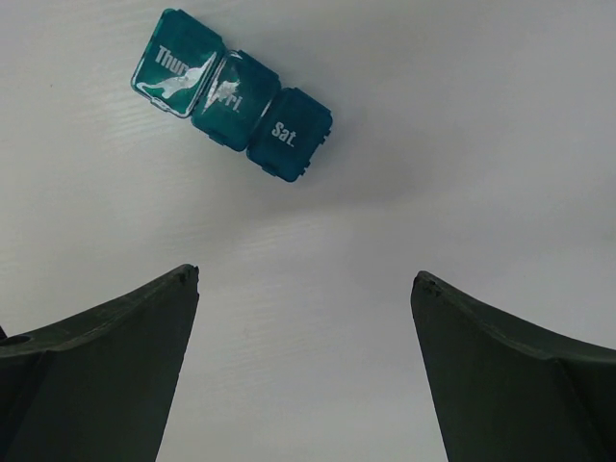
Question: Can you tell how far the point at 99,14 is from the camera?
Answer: 17 centimetres.

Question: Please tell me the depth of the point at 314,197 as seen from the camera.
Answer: 22 centimetres.

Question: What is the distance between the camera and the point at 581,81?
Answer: 21 centimetres.

